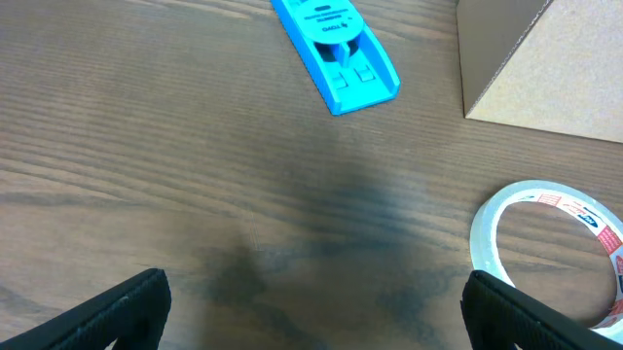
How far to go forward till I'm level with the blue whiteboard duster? about 0.178 metres
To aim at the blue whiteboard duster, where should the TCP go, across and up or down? right 0.025 metres, up 0.044 metres
